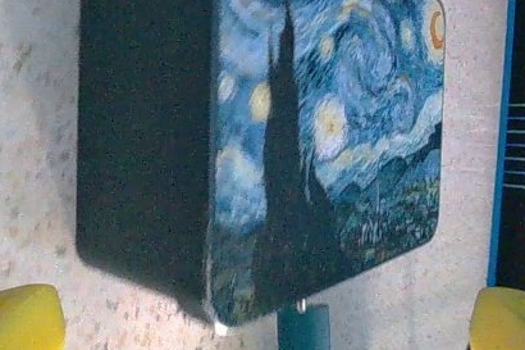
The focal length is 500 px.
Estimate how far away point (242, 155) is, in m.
0.147
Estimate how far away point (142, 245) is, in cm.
15.8
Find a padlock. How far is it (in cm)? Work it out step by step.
Pixel: (304, 331)
Opposite edges: (278, 333), (329, 331)
Span in the image = sqrt((329 - 278)^2 + (333 - 331)^2) = 51 px
Real span ≈ 2.4 cm
Distance from the camera = focal length * real span / span in the image = 500 * 2.4 / 51 = 23.5 cm
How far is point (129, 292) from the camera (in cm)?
20.8
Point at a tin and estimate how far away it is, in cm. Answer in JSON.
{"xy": [259, 105], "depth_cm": 15.2}
